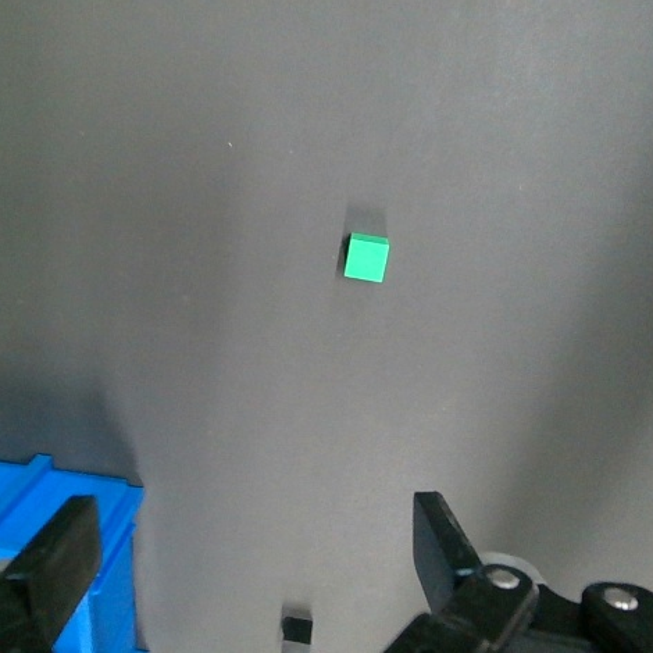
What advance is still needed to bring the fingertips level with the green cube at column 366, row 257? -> The forward distance from the fingertips along the tool axis to the green cube at column 366, row 257 is 32.8 centimetres.
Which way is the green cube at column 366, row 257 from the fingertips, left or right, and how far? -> Seen from the wrist camera, the green cube at column 366, row 257 is offset from the fingertips by 7.6 centimetres to the right.
